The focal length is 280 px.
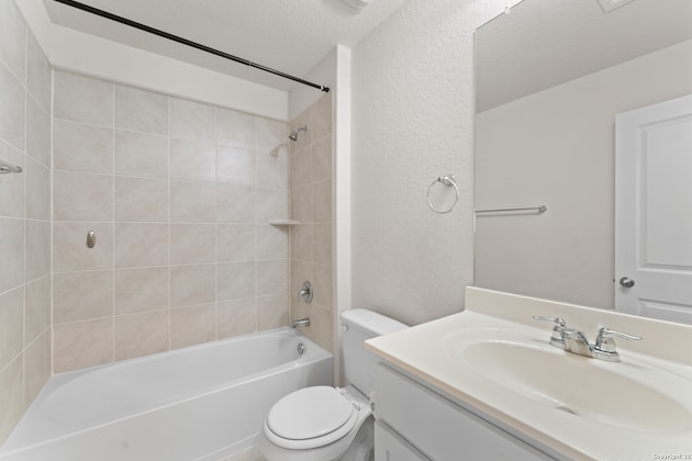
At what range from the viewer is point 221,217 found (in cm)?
207

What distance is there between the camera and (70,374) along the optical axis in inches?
62.4

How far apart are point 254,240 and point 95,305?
101 cm

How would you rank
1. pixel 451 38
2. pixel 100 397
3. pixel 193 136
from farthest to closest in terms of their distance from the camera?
pixel 193 136 → pixel 100 397 → pixel 451 38

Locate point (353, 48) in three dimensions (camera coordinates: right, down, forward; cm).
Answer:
(4, -111, 172)

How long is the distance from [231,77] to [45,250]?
5.12 feet

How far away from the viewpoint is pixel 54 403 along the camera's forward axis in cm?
139

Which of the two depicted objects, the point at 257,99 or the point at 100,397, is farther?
the point at 257,99

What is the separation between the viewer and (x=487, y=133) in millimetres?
1054

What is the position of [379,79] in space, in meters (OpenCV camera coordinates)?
(0.18, -0.83, 1.53)

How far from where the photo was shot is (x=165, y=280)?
188 cm

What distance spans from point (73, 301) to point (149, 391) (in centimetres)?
70

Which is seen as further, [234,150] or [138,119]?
[234,150]

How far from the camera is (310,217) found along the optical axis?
2.05 metres

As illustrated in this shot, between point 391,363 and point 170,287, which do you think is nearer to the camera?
point 391,363

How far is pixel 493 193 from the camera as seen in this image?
104 centimetres

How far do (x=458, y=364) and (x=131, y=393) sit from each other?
1960mm

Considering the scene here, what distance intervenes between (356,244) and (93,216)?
5.17ft

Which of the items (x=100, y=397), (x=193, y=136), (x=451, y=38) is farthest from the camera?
(x=193, y=136)

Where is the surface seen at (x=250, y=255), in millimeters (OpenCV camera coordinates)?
(-744, 195, 2185)

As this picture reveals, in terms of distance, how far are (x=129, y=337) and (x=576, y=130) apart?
2.46 metres

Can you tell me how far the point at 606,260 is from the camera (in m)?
0.78

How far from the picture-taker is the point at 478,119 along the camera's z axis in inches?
42.4
